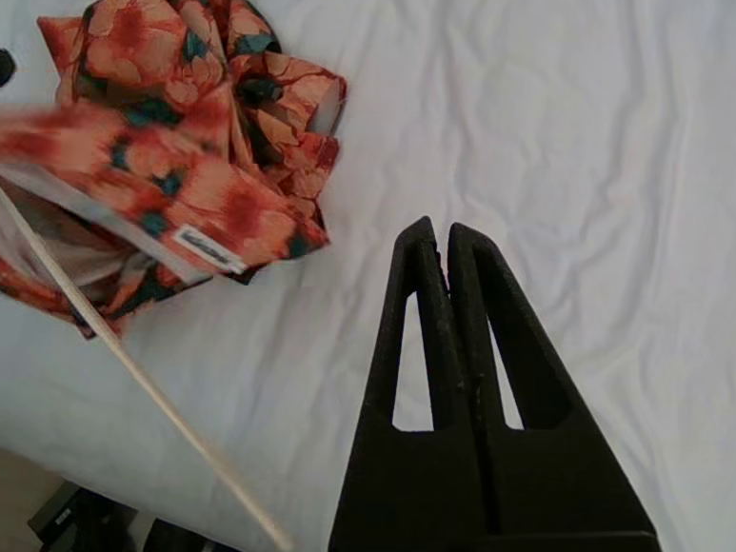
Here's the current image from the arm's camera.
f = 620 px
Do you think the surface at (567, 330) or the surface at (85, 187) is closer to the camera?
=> surface at (85, 187)
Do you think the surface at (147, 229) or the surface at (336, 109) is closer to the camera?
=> surface at (147, 229)
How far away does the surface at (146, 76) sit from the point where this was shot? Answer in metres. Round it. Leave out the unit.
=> 0.57
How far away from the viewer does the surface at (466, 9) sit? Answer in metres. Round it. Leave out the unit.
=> 0.59
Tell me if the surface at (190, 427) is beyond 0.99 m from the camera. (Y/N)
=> N
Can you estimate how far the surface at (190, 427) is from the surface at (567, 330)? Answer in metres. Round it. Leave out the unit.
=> 0.39
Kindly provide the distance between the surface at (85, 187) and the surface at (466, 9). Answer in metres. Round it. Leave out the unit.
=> 0.38
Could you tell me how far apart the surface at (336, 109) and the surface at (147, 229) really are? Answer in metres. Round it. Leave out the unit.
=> 0.23
